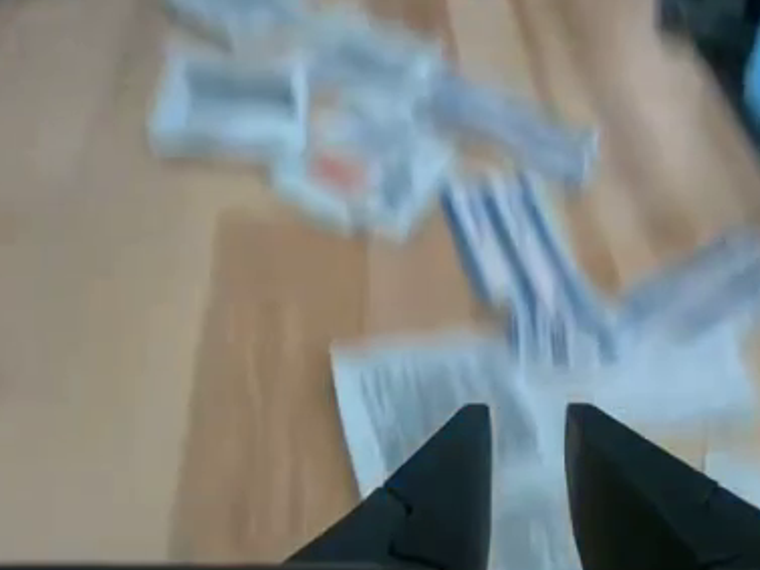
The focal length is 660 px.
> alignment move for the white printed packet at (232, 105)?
Left: 0.099 m / up: 0.049 m.
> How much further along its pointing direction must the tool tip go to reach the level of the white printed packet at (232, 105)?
~0.156 m.
